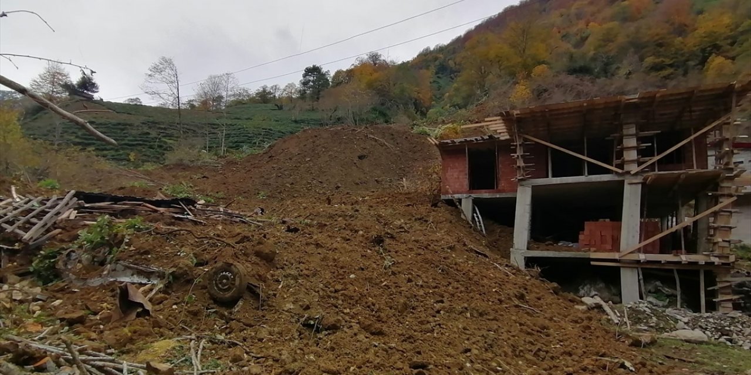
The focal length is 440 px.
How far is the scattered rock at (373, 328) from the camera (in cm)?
446.1
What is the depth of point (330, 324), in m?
4.31
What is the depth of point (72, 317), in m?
3.88
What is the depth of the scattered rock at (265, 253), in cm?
534.8
